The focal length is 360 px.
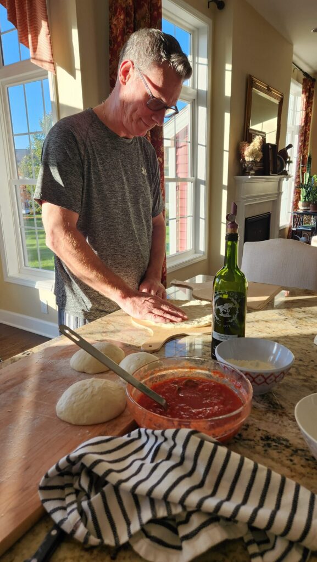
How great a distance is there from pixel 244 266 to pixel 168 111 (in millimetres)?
886

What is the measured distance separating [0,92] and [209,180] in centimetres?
211

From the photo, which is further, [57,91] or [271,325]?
[57,91]

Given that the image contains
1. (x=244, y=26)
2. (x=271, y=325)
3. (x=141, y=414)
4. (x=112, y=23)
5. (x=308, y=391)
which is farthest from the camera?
(x=244, y=26)

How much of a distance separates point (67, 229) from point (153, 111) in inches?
22.9

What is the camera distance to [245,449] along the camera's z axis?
0.64m

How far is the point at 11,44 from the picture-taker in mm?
2807

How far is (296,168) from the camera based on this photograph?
6.53 meters

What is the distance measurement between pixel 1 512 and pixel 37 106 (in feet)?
9.82

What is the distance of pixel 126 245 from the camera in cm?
154

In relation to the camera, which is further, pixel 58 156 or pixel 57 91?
pixel 57 91

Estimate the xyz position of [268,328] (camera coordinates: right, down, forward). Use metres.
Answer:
(0.36, 0.16, 1.18)

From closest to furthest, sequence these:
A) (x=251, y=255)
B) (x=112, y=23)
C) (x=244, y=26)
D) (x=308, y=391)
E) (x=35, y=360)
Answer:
(x=308, y=391), (x=35, y=360), (x=251, y=255), (x=112, y=23), (x=244, y=26)

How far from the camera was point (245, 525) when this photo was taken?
468 mm

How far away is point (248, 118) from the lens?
13.0ft

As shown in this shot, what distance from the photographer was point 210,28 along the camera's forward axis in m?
3.46

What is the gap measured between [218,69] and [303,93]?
3.57 meters

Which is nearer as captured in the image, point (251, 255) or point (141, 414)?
point (141, 414)

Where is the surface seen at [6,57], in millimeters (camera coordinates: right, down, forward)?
(-1201, -1768, 2859)

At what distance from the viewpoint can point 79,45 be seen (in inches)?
89.1

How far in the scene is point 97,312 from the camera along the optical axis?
1470 millimetres

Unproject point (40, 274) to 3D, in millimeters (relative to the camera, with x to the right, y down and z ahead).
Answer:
(-1049, -61, 3223)

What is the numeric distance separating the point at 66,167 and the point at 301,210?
18.2 feet
